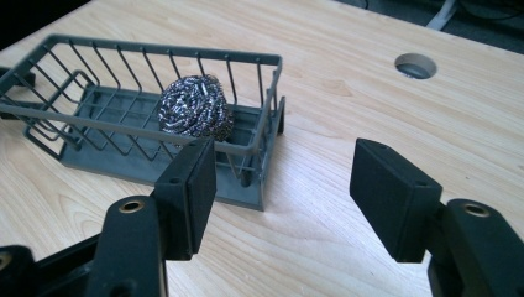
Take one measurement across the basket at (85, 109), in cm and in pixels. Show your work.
True size ~ 13.3 cm
Opposite edges: (125, 178), (155, 45)
Size in pixels = sqrt((155 - 125)**2 + (178 - 45)**2) = 136 px
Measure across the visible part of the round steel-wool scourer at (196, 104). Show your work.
True size ~ 5.4 cm
Opposite edges: (161, 99), (227, 109)
Size in pixels = sqrt((227 - 161)**2 + (109 - 99)**2) = 67 px
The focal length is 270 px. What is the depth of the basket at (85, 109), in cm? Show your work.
Distance from the camera = focal length * true size / size in pixels = 270 * 13.3 / 136 = 26.4 cm
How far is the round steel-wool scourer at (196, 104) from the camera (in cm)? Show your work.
Distance from the camera = focal length * true size / size in pixels = 270 * 5.4 / 67 = 21.8 cm
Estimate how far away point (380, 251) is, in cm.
22.4
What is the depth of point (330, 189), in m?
0.26
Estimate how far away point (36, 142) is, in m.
0.26
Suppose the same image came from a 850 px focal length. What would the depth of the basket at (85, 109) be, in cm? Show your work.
Distance from the camera = focal length * true size / size in pixels = 850 * 13.3 / 136 = 83.1 cm
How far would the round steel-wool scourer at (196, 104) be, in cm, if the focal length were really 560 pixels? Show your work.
Distance from the camera = focal length * true size / size in pixels = 560 * 5.4 / 67 = 45.1 cm
